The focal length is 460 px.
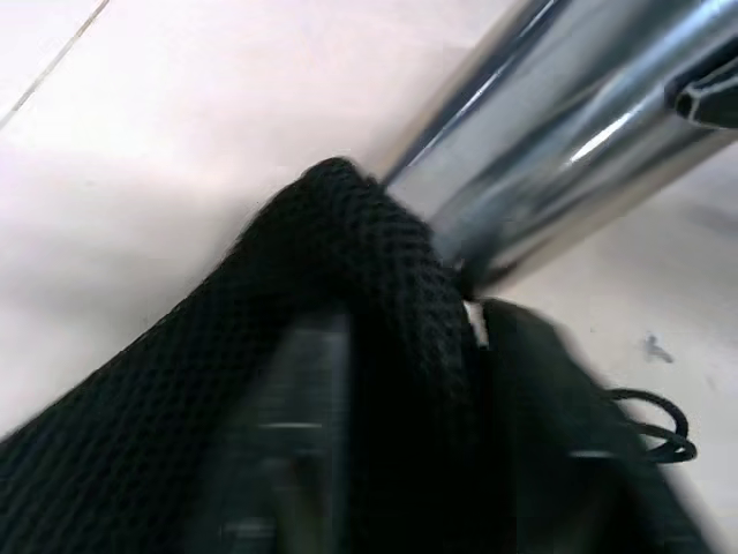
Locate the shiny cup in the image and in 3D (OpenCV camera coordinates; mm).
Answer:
(555, 126), at (31, -25, 76)

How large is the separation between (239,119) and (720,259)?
0.152 m

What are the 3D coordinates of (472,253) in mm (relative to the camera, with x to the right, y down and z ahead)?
(19, -4, 82)

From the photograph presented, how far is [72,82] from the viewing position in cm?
14.8

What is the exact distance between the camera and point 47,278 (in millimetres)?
122

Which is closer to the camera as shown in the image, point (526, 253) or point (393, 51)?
point (526, 253)

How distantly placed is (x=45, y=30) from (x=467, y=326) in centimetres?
17.9

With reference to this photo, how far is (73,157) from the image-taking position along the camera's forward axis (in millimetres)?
137

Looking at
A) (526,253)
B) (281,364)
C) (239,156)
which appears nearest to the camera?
(281,364)

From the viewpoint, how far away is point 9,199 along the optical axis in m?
0.131

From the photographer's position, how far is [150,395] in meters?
0.084

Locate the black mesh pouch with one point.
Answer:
(345, 345)

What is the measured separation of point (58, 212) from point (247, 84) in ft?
0.229

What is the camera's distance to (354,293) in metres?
0.072

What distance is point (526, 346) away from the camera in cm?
6.4

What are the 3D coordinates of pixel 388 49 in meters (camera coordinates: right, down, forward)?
(0.006, -0.080, 0.158)

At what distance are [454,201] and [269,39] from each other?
0.115m

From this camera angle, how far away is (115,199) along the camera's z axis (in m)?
0.132
